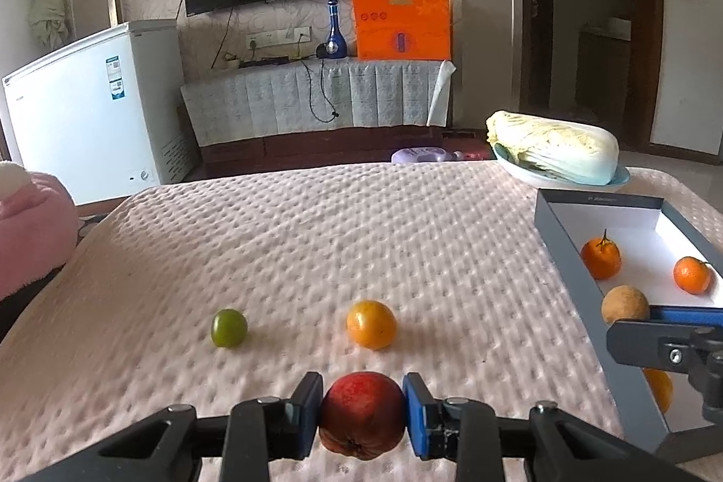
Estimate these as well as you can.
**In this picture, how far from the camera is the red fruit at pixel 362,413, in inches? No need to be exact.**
5 inches.

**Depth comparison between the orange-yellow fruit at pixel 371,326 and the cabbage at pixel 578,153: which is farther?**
The cabbage is further.

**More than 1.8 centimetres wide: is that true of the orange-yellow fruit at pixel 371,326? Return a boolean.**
true

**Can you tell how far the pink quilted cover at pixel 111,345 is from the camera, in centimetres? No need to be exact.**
I'd say 29 centimetres.

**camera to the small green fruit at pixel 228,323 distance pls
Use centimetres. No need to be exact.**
Estimated at 28 centimetres.

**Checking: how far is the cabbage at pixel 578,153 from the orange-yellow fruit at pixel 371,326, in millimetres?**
About 393 millimetres, straight-line.

